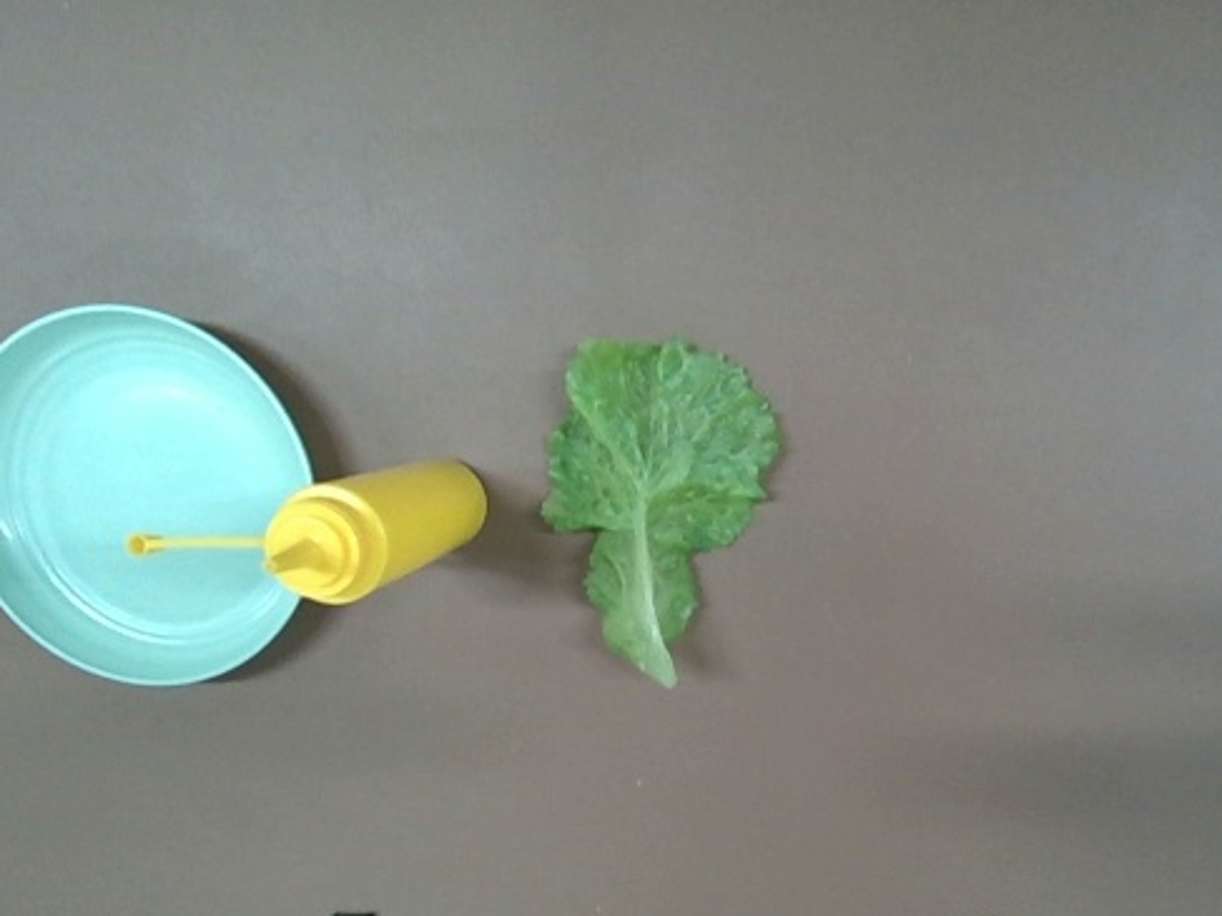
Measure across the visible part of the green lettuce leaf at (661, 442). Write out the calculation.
Real size ≈ 13.7 cm
Opposite edges: (587, 594), (705, 352)
Size in pixels = sqrt((705 - 587)^2 + (594 - 352)^2) = 269 px
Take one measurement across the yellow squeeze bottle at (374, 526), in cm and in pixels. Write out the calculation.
Real size ≈ 4.4 cm
Opposite edges: (350, 478), (399, 576)
Size in pixels = sqrt((399 - 350)^2 + (576 - 478)^2) = 110 px
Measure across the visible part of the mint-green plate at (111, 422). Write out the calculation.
Real size ≈ 19.7 cm
Opposite edges: (104, 677), (148, 311)
Size in pixels = sqrt((148 - 104)^2 + (677 - 311)^2) = 369 px
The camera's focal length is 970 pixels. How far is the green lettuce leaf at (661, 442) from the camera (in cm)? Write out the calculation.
Depth = focal length * real size / size in pixels = 970 * 13.7 / 269 = 49.4 cm
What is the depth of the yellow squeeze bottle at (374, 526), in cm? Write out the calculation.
Depth = focal length * real size / size in pixels = 970 * 4.4 / 110 = 38.8 cm
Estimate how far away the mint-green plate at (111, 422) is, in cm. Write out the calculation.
Depth = focal length * real size / size in pixels = 970 * 19.7 / 369 = 51.8 cm
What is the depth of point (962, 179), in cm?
46.6
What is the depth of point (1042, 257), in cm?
47.0
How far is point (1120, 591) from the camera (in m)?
0.50
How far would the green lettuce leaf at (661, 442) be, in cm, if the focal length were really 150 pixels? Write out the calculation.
Depth = focal length * real size / size in pixels = 150 * 13.7 / 269 = 7.6 cm
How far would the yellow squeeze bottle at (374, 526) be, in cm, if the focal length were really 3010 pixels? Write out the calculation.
Depth = focal length * real size / size in pixels = 3010 * 4.4 / 110 = 120.4 cm
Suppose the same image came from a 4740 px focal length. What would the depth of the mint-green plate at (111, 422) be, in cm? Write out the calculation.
Depth = focal length * real size / size in pixels = 4740 * 19.7 / 369 = 253.1 cm
